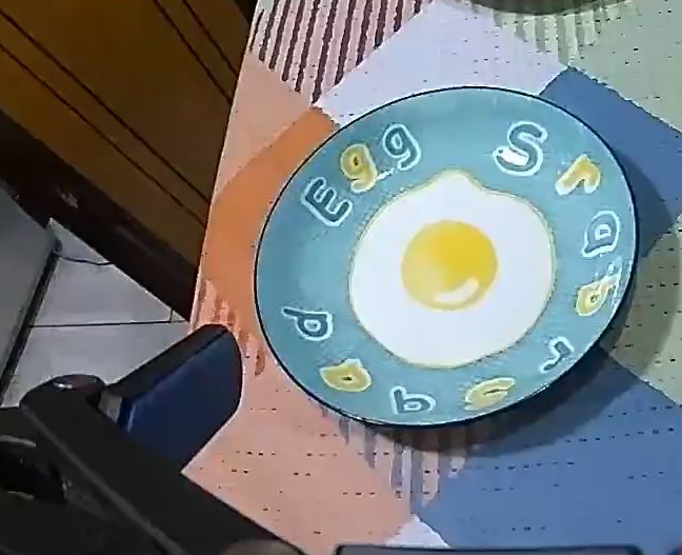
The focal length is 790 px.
<question>how far away is the surface at (561,252) from the camera in this shot
Reply in plain English.</question>
<answer>Close to 39.6 centimeters.</answer>
<question>Now determine: the surface at (464,377) or the surface at (24,285), which is farther from the camera? Reply in plain English.</question>
<answer>The surface at (24,285), by depth.</answer>
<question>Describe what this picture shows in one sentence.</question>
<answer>A teal plate decorated with a fried egg design and white and yellow letters sits on a colorful patchwork-patterned cloth, with a dark gripper visible at the lower left.</answer>
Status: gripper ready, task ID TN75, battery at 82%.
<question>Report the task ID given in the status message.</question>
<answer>TN75</answer>
<question>Tell me if the blue egg plate @ (445,258) is nearer to the camera than 20 centimeters.</question>
<answer>No.</answer>
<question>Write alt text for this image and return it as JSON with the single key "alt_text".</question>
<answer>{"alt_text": "Teal plate with a fried egg design and lettering around its rim, on a multicolored patterned tablecloth"}</answer>
<question>Please give distance of the blue egg plate @ (445,258) from the surface at (420,171). Reply in plain English.</question>
<answer>Looks like 6.3 centimeters.</answer>
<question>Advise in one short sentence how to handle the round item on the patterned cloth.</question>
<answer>Grip it gently by the rim and keep it level, since it may be breakable.</answer>
